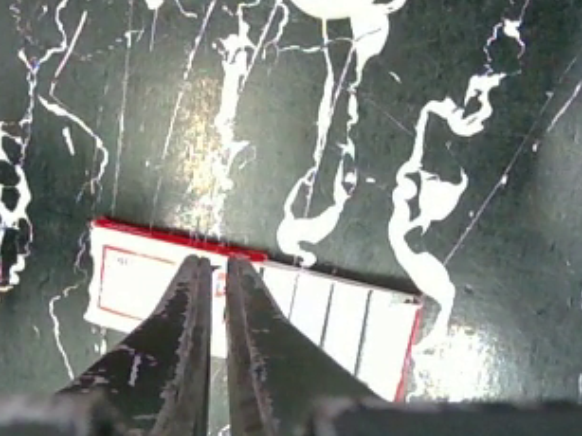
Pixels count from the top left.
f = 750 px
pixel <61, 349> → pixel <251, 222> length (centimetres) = 10.2
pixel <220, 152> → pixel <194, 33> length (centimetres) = 4.5
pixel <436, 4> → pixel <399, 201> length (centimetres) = 6.7
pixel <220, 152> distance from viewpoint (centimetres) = 27.3
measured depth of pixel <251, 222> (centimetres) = 27.6
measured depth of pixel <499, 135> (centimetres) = 24.9
